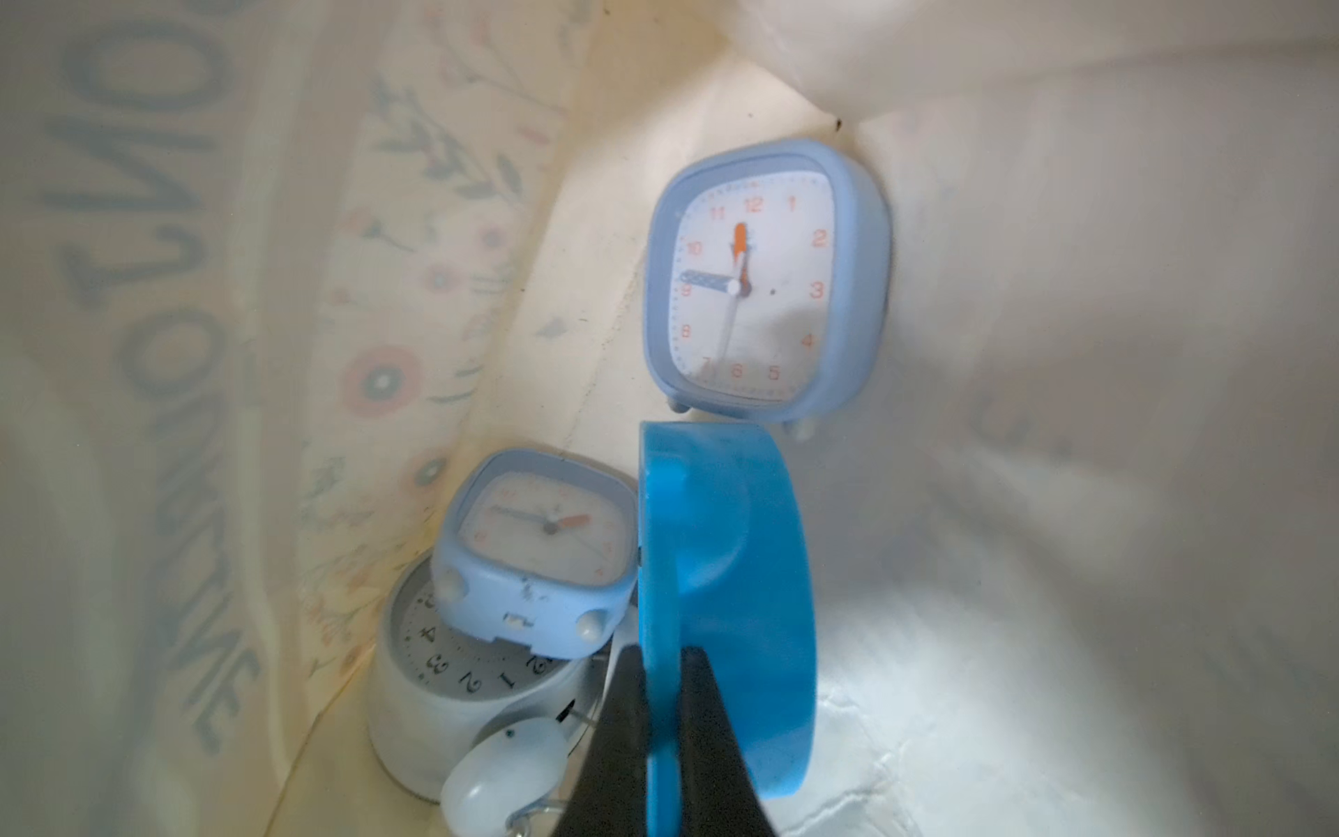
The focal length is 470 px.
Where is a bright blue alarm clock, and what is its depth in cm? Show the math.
Location: (769, 251)
Edge pixels: (647, 264), (885, 292)
Apparent span = sqrt((885 - 647)**2 + (292 - 264)**2) = 240 px
Real span ~ 9.7 cm
Distance = focal length * real span / apparent span = 470 * 9.7 / 240 = 19.0 cm
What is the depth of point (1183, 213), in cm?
12.0
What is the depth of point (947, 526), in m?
0.152
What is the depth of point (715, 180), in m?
0.188
